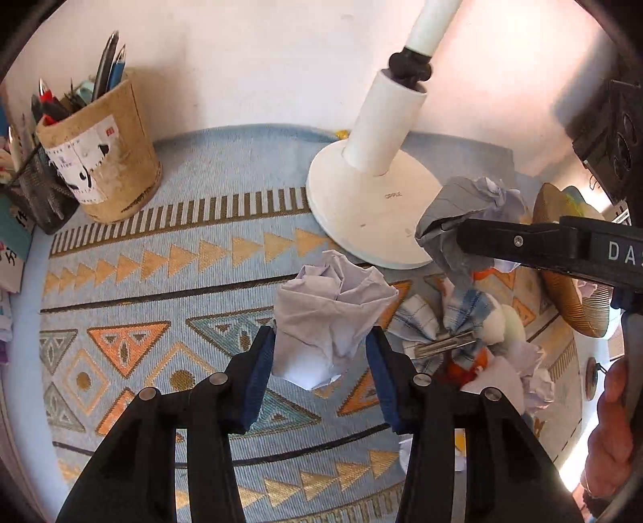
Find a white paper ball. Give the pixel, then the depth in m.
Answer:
[328,318], 0.087 m

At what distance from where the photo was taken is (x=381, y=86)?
14.9cm

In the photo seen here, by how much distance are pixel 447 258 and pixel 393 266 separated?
0.242ft

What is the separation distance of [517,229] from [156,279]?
0.238 meters

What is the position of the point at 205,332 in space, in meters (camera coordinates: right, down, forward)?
(-0.081, 0.046, 0.160)

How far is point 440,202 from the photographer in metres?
0.127

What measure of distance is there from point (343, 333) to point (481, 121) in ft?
1.253

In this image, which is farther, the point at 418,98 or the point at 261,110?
the point at 261,110

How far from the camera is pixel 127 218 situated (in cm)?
17.8

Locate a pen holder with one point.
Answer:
[105,161]

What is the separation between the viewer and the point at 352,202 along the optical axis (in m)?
0.210

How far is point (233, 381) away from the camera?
2.88 inches

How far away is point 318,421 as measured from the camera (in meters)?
0.150

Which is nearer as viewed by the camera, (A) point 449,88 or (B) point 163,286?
(B) point 163,286

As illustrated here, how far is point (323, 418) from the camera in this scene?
15.1cm

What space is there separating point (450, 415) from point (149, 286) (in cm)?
20.5

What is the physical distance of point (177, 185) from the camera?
20.3 centimetres

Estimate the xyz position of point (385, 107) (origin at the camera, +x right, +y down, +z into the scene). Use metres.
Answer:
(0.053, -0.128, 0.161)

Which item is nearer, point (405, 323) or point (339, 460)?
point (339, 460)
